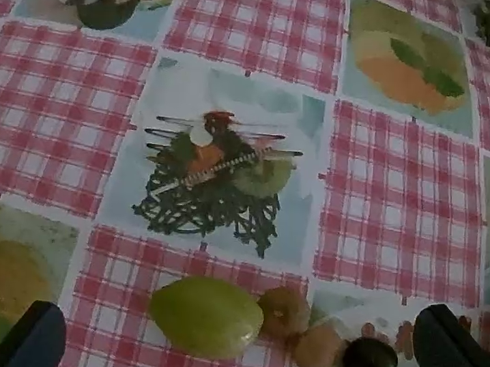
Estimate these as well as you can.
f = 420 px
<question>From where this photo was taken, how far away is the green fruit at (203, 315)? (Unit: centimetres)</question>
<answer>17.9 centimetres</answer>
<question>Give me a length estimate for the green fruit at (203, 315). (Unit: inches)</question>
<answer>2.0 inches</answer>
